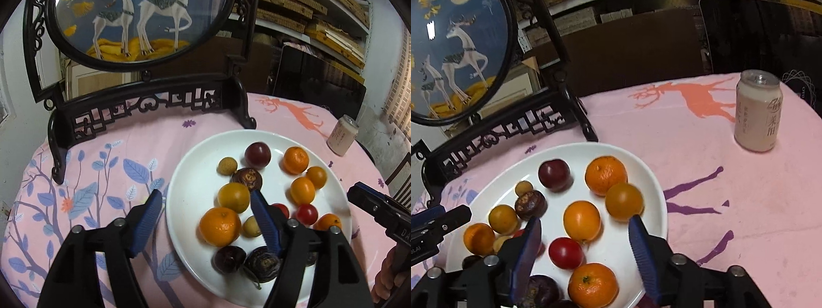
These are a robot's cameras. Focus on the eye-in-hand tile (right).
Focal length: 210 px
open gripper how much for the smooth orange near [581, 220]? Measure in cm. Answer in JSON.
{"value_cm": 3.5}
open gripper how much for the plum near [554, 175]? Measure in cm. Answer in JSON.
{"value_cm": 4.0}
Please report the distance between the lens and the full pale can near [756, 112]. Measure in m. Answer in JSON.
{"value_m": 0.169}
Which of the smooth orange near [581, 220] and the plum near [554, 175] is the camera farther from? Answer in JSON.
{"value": "plum"}
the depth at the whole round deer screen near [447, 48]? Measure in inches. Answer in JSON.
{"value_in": 10.2}
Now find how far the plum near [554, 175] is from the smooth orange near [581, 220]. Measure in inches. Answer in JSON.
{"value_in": 3.2}
